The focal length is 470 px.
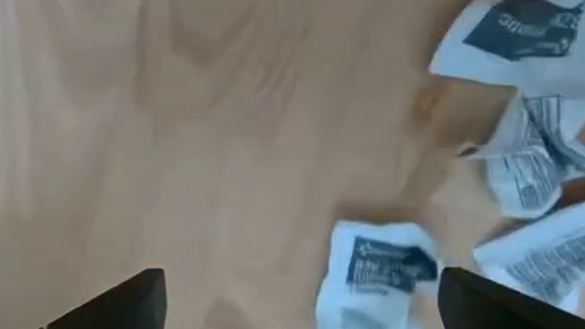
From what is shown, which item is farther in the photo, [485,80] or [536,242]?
[536,242]

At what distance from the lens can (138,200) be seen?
0.471 feet

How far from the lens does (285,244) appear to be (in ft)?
0.514

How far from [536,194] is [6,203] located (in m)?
0.167

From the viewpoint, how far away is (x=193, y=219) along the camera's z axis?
149 millimetres

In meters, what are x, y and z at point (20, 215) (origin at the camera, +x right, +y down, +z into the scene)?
(-0.088, 0.016, 0.143)

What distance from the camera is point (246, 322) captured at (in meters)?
0.169

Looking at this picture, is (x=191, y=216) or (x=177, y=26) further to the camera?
(x=191, y=216)

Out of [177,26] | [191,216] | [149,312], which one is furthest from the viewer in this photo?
[191,216]

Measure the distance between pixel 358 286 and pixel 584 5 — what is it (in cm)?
10.5

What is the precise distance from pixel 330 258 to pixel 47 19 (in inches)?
4.39

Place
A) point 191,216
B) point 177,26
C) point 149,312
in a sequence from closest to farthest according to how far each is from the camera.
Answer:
point 149,312
point 177,26
point 191,216

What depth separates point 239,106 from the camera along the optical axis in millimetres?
136

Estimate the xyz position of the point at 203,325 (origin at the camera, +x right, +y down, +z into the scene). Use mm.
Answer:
(-33, 59, 167)

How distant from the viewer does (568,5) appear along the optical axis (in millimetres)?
131

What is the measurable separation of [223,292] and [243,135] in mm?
59

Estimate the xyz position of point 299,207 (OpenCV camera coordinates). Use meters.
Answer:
(0.002, 0.014, 0.152)

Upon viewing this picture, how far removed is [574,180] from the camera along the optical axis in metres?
0.160

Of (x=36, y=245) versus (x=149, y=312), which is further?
(x=36, y=245)

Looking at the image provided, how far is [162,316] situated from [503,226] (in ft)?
0.395

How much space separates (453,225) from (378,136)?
4.4cm

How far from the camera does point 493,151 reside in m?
0.148

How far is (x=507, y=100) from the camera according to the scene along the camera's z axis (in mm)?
146
